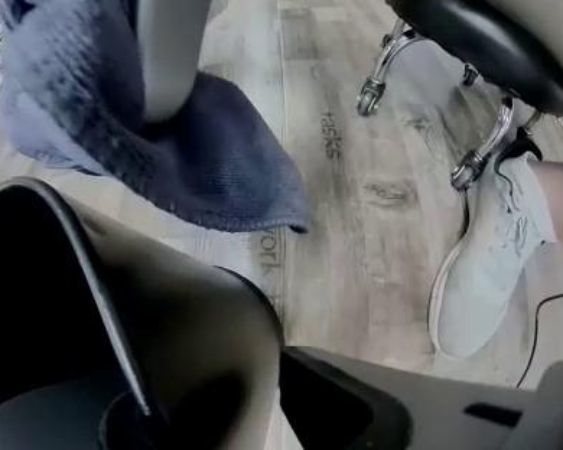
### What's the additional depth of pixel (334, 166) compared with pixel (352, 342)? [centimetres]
8.4 centimeters, approximately.

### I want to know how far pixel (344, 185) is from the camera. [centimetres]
Approximately 31.9 centimeters.

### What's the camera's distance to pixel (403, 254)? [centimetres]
Pixel (403, 254) sits about 28.0 centimeters away.

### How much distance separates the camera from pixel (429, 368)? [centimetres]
Approximately 22.6 centimeters.

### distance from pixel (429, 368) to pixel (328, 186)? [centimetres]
~28.6 centimeters

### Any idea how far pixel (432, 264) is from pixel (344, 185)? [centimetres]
About 16.7 centimeters.

